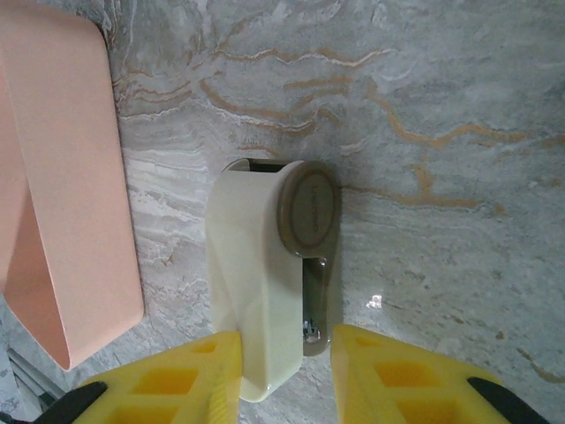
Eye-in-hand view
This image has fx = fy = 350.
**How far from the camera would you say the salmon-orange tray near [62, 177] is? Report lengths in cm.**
15.0 cm

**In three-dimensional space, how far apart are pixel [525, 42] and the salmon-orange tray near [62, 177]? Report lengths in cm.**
16.7 cm

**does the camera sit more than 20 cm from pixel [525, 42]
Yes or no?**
no

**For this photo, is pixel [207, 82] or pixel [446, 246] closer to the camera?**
pixel [446, 246]

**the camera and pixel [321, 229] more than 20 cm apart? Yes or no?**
no

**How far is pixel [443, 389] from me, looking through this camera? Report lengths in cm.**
6.0 cm

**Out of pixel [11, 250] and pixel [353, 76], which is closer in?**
pixel [353, 76]

